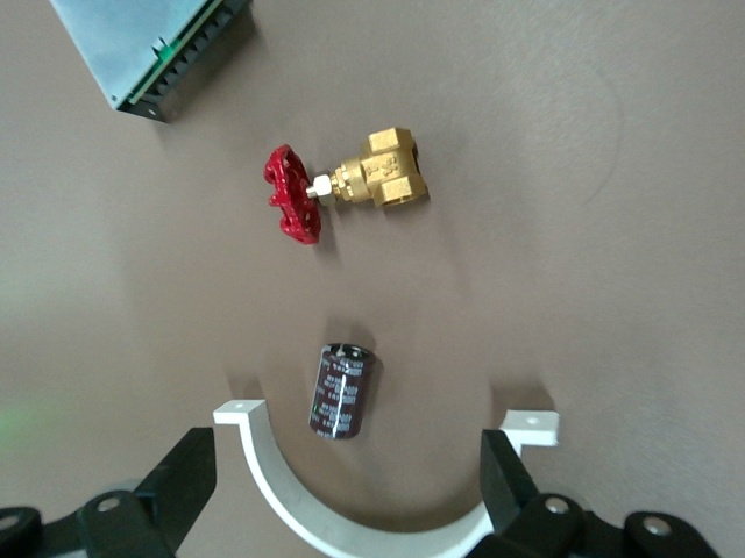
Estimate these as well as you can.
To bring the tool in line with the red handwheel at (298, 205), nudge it left.
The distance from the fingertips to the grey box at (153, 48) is 23 cm.
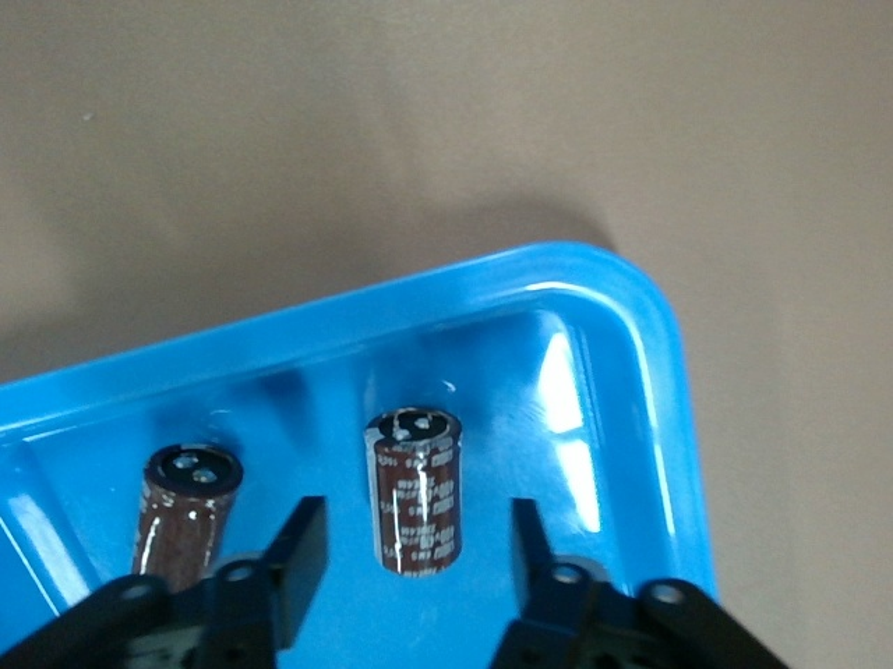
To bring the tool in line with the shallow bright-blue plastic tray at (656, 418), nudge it right.
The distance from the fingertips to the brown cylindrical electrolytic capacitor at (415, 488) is 2 cm.
